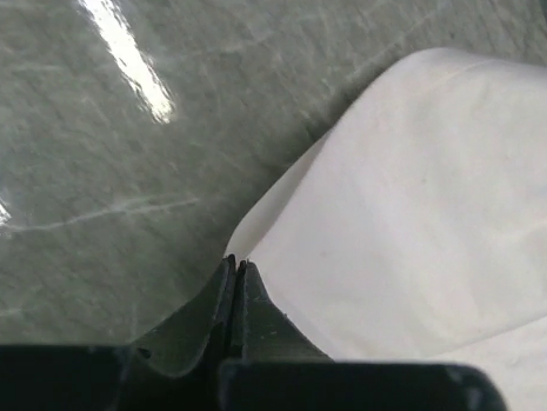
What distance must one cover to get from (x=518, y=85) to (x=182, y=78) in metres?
0.19

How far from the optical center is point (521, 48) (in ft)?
0.98

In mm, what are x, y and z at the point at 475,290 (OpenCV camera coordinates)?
(130, 55, 297)

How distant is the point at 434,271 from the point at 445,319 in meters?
0.04

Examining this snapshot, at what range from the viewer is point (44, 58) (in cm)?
19.7

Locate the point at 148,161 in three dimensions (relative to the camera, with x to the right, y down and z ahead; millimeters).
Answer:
(-60, -21, 221)

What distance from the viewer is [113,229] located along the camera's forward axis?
220 millimetres

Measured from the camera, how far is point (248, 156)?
0.788 ft

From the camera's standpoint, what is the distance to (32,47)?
195mm

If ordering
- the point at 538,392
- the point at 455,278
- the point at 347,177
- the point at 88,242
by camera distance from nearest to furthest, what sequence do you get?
the point at 88,242, the point at 347,177, the point at 455,278, the point at 538,392

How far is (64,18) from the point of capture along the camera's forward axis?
0.20 meters

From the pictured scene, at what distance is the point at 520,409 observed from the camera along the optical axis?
1.162ft

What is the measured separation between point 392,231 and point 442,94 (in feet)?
0.27

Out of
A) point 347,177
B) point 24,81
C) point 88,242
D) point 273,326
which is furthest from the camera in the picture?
point 347,177

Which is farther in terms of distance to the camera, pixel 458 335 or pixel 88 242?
pixel 458 335

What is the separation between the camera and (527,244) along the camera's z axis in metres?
0.30

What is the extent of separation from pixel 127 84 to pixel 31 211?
0.239 ft

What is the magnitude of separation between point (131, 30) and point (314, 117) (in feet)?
0.33

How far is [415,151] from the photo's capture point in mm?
267

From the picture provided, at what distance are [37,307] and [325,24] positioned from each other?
20.3 cm

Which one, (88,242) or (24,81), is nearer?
(24,81)

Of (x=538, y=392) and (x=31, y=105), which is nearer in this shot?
(x=31, y=105)

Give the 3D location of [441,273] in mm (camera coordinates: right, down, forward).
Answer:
(103, 42, 285)
